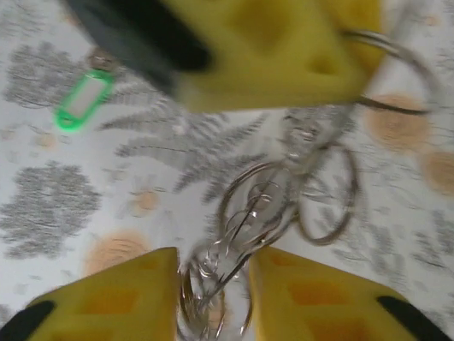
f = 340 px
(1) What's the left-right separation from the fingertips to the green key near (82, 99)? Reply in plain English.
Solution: Something like 8.7 centimetres to the left.
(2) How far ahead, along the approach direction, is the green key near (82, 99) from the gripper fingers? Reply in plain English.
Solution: About 14.8 centimetres along the axis.
